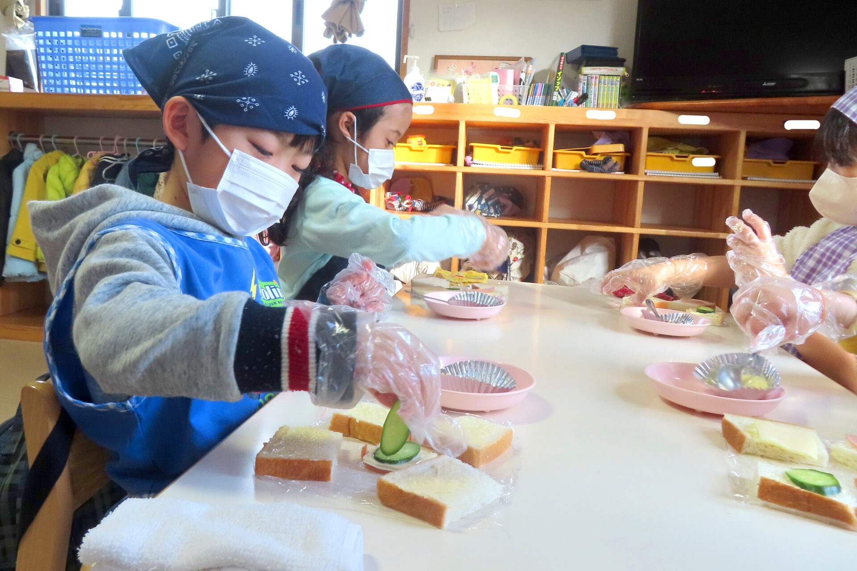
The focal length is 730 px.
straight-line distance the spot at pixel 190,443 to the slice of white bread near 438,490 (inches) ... 12.0
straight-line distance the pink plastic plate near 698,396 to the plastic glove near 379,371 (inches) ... 15.3
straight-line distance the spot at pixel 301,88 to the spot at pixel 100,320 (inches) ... 16.9
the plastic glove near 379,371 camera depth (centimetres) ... 59.4
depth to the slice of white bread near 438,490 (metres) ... 0.566
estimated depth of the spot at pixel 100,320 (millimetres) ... 590
